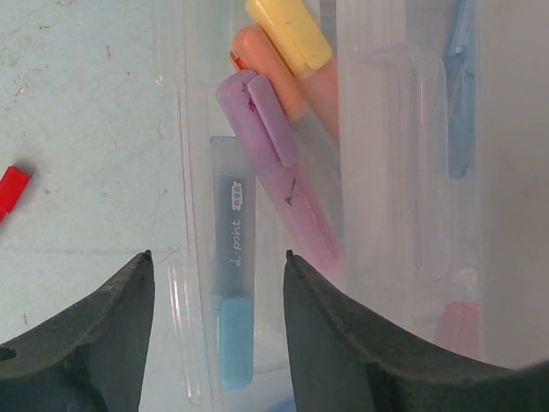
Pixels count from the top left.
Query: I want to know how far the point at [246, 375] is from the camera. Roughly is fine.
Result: 0.22 m
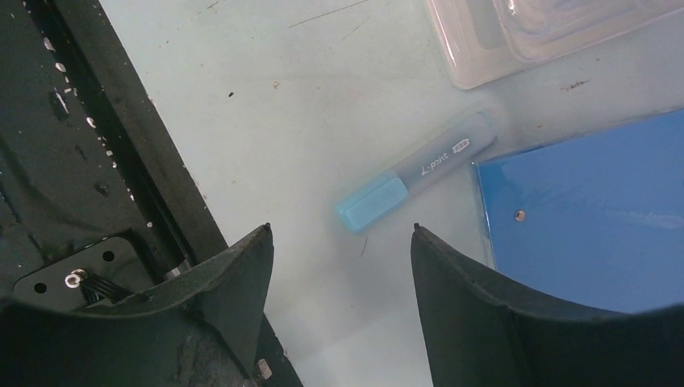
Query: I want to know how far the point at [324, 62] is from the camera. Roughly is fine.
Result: 0.22 m
